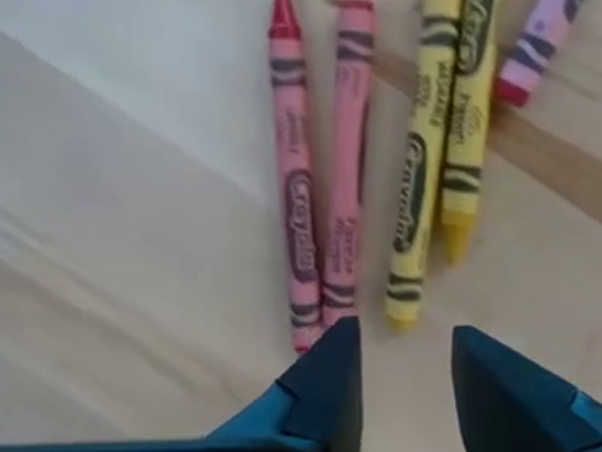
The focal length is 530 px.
The pink crayon seen at (346, 165) sideways from the fingers: how far?

1.6 cm to the left

Need to know: does aligning with the purple crayon seen at (550, 25) require a leftward move of the jaws?
a: Yes b: No

b

how far to strafe and how far to raise or lower to aim at the red crayon seen at (291, 167)
a: 3.0 cm to the right, 2.9 cm up b: 3.0 cm to the left, 2.9 cm up c: 3.0 cm to the right, 2.9 cm down d: 3.0 cm to the left, 2.9 cm down

b

The pink crayon seen at (346, 165): still ahead of the fingertips after they advance 7 cm in the direction they face?
a: Yes b: No

b

Robot self-check: advance 1.9 cm in gripper direction; still short of the purple crayon seen at (550, 25)?
a: Yes b: No

a

For the hand to aim right at the pink crayon seen at (346, 165), up or down according to its camera?
a: up b: down

a

In image space from the wrist cam, does the gripper go up or down toward the purple crayon seen at (550, 25)?
a: up b: down

a

